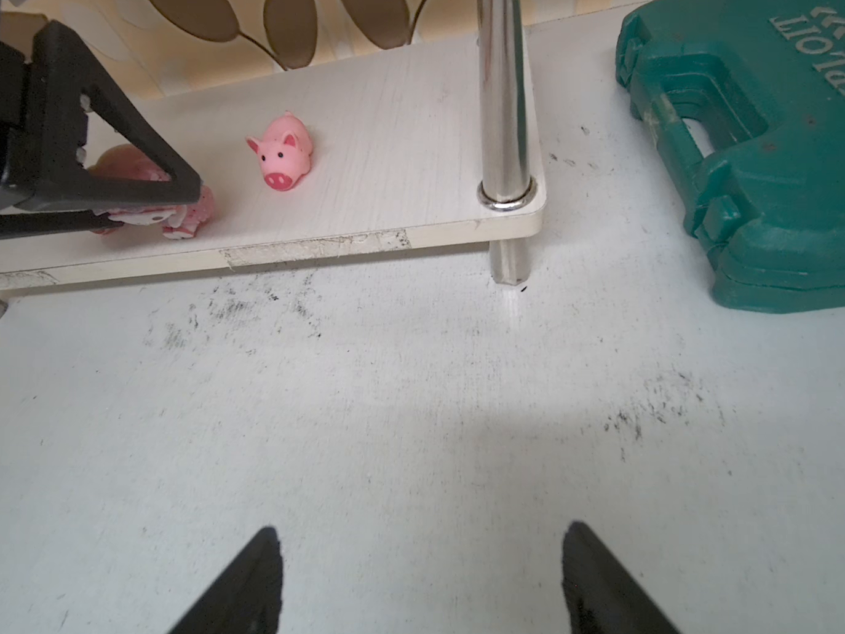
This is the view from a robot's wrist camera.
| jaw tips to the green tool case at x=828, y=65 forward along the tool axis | 20.1cm. |
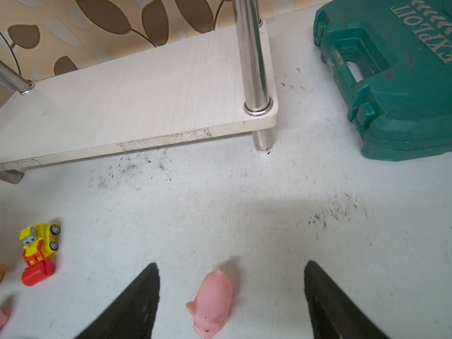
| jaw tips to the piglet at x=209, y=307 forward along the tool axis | 3.3cm. |
